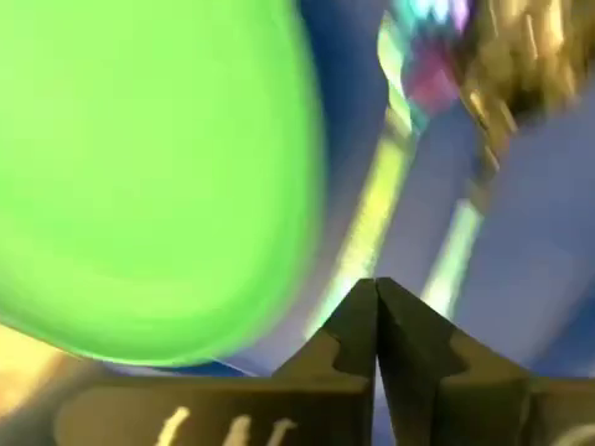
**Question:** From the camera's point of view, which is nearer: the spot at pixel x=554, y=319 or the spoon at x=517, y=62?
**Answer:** the spoon at x=517, y=62

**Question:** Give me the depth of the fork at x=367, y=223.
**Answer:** 16.6 cm

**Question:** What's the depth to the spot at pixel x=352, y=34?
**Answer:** 12.7 cm

